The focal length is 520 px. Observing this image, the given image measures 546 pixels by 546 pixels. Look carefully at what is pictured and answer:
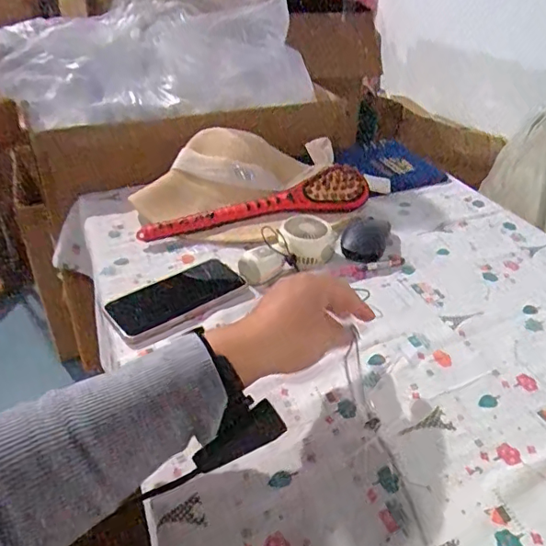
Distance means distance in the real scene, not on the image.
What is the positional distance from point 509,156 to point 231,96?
2.224 feet

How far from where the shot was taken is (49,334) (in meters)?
2.054

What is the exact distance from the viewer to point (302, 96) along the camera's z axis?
3.249 feet

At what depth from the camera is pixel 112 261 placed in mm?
695

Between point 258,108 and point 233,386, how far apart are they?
703 millimetres

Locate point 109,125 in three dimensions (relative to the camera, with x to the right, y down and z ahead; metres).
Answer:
(-0.281, -0.254, 0.903)

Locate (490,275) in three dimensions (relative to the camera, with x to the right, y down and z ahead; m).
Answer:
(0.274, 0.003, 0.661)

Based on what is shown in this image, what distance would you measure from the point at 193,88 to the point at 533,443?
2.681ft

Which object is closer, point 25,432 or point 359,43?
point 25,432

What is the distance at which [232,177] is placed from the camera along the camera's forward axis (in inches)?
30.99

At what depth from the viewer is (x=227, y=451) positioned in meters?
0.390

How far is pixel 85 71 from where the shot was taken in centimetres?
87.0

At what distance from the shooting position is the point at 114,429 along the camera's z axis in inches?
13.40

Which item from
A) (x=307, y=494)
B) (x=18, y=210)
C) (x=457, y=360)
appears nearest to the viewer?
(x=307, y=494)

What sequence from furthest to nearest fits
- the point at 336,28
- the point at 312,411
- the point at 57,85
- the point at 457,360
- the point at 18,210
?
the point at 18,210 > the point at 336,28 > the point at 57,85 > the point at 457,360 > the point at 312,411

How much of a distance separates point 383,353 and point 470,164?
1288 mm

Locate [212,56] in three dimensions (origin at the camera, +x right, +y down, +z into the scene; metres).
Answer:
(-0.105, -0.379, 0.917)

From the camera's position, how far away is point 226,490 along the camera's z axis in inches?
16.25

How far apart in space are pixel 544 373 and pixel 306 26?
1.002 metres

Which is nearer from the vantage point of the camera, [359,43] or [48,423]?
[48,423]

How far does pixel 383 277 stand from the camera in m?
0.657

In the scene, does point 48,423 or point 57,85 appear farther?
point 57,85

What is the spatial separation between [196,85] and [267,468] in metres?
0.760
